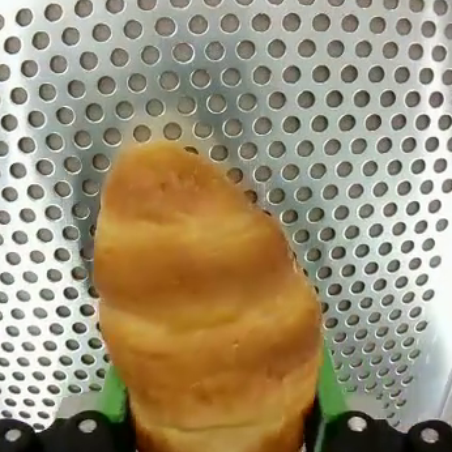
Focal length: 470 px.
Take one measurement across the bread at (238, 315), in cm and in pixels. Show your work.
Physical size ≈ 5.1 cm
Edges: (110, 355), (314, 292)
Size in pixels = √((314 - 110)² + (355 - 292)²) = 214 px
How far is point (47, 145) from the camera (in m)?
0.12
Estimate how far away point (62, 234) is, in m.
0.14
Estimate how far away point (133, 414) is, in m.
0.11
